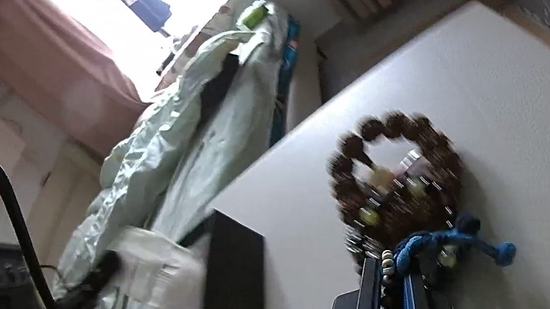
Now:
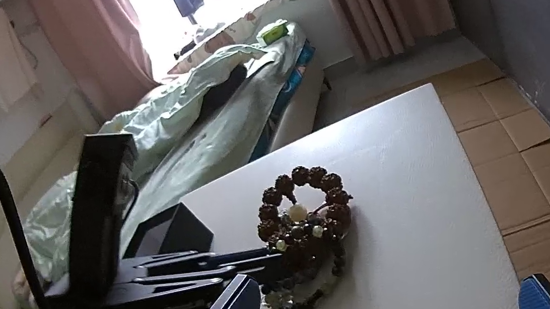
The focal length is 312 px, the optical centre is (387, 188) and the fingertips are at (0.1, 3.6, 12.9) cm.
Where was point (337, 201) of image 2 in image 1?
[437, 146]
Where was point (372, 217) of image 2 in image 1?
[487, 155]
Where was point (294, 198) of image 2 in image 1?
[369, 159]
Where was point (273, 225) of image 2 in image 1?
[356, 198]
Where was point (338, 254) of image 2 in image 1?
[454, 211]
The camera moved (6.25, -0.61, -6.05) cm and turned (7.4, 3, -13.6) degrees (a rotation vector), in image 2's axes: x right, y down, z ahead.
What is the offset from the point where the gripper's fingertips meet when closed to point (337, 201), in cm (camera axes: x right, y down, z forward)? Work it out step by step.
Same point in image 1: (437, 146)
Lens distortion: small
With the camera's turn undone = (437, 146) rotated by (-7.4, -3, 13.6) degrees = (424, 197)
Disparity in x = 424 - 337 = 87 px
Pixels from centre = 424 - 387 = 37 px
Depth = (focal length * move right - pixels from centre * move ahead) / disparity = (312 * 6.25 - 37 * (-6.05)) / 87 = (1950 - (-223.85)) / 87 = 2173.85 / 87 = 25.0 cm
Right of the camera = (x - centre x) * depth / focal length = (337 - 387) * 25.0 / 312 = -4.0 cm
Down from the camera = (y - centre y) * depth / focal length = (201 - 188) * 25.0 / 312 = 1.0 cm
From the fingertips = (right, down, depth) - fingertips = (-4.0, 1.0, 25.0) - (0.1, 3.6, 12.9) = (-4.1, -2.6, 12.1) cm
Is that point where the fingertips would close? no
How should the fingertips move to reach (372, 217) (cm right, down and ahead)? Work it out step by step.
Same point in image 1: (487, 155)
Lens distortion: small
With the camera's turn undone = (487, 155) rotated by (-7.4, -3, 13.6) degrees = (469, 217)
Disparity in x = 469 - 372 = 97 px
Pixels from centre = 469 - 387 = 82 px
Depth = (focal length * move right - pixels from centre * move ahead) / disparity = (312 * 6.25 - 82 * (-6.05)) / 97 = (1950 - (-496.1)) / 97 = 2446.1 / 97 = 25.2 cm
Right of the camera = (x - centre x) * depth / focal length = (372 - 387) * 25.2 / 312 = -1.2 cm
Down from the camera = (y - centre y) * depth / focal length = (217 - 188) * 25.2 / 312 = 2.3 cm
From the fingertips = (right, down, depth) - fingertips = (-1.2, 2.3, 25.2) - (0.1, 3.6, 12.9) = (-1.3, -1.3, 12.3) cm
Is that point where the fingertips would close? no
